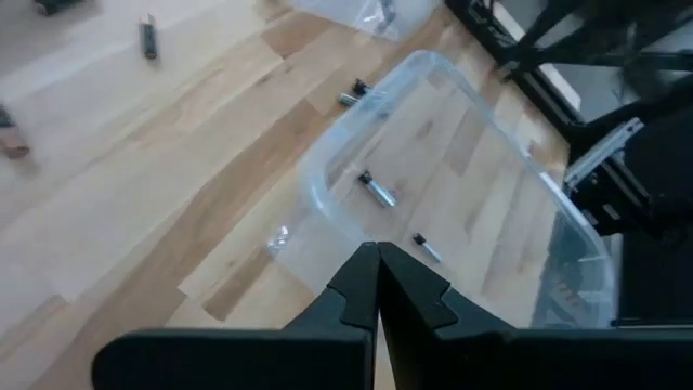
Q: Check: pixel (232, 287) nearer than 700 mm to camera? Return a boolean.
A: True
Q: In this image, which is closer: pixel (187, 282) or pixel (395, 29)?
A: Pixel (187, 282).
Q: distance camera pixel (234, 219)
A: 310 mm.
